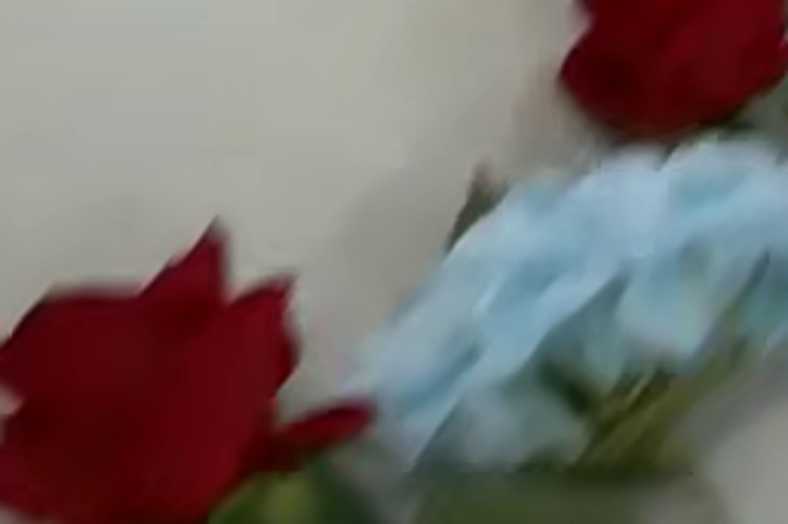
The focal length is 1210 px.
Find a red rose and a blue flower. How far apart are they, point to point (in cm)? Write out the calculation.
Red rose: pixel (167, 402), depth ≈ 25.9 cm
Blue flower: pixel (627, 265), depth ≈ 31.4 cm
Difference across the image ≈ 10.8 cm
Depth difference = 31.4 - 25.9 = 5.5 cm
Total distance = √(difference across the image² + depth difference²) = √(10.8² + 5.5²) = 12.1 cm
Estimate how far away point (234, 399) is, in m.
0.269
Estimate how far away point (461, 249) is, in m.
0.324
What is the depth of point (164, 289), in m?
0.264
